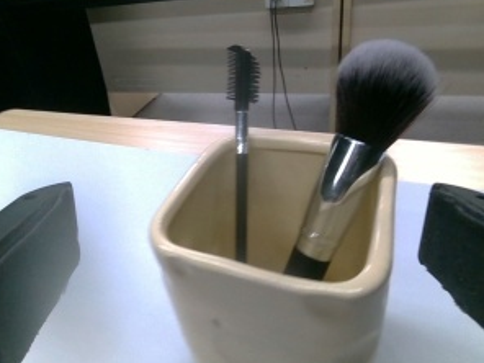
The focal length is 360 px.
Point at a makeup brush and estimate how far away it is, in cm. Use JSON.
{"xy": [388, 76], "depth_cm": 12.3}
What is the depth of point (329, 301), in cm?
9.8
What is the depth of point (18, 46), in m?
1.364
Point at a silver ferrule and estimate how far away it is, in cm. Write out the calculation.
Location: (354, 159)
Edge pixels: (307, 253), (360, 143)
Size in pixels = sqrt((360 - 307)^2 + (253 - 143)^2) = 122 px
Real size: about 5.0 cm
Depth = focal length * real size / size in pixels = 360 * 5.0 / 122 = 14.8 cm
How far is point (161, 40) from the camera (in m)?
1.548
